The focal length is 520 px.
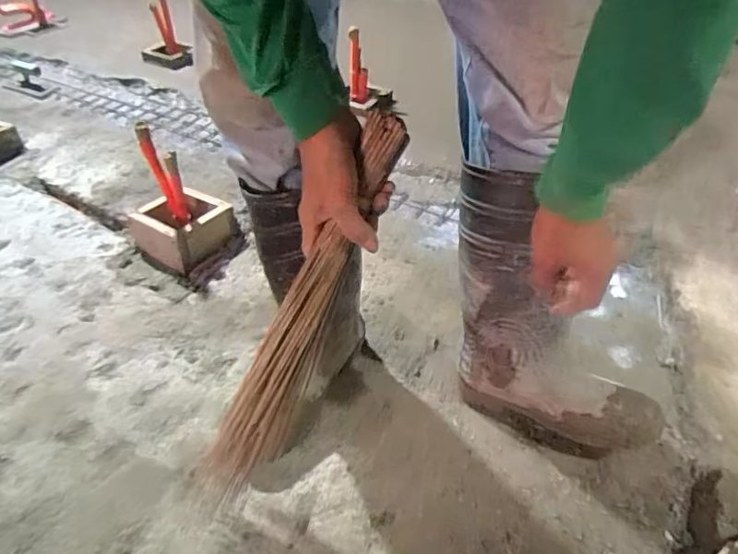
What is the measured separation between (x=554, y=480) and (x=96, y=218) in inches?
42.68

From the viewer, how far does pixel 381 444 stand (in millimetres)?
751

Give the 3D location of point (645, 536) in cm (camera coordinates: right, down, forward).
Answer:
(34.8, 32.7, 65.3)

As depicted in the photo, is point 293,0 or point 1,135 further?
point 1,135

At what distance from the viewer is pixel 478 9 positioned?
49.5 cm

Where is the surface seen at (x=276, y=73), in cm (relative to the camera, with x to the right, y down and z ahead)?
(-7.6, -16.7, 42.5)

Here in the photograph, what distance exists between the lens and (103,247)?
3.574ft

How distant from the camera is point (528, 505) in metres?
0.681

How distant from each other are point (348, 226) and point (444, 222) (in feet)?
2.286

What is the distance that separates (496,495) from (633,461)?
0.676 feet

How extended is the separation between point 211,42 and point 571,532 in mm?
699

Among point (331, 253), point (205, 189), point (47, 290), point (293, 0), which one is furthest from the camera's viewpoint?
point (205, 189)

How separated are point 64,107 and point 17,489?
4.389 ft

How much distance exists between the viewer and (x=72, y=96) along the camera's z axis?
5.451ft

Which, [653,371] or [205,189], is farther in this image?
[205,189]

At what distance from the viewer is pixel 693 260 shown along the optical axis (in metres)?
1.017

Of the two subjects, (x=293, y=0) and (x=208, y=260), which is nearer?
(x=293, y=0)

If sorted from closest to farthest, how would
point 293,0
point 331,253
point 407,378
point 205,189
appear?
1. point 293,0
2. point 331,253
3. point 407,378
4. point 205,189

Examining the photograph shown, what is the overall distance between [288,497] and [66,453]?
0.328 m

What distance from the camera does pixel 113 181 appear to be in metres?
1.308

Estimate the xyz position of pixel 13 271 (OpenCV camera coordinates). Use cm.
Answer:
(-72.4, -1.0, 105.5)

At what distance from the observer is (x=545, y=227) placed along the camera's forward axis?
1.604ft

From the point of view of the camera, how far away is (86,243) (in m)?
1.106
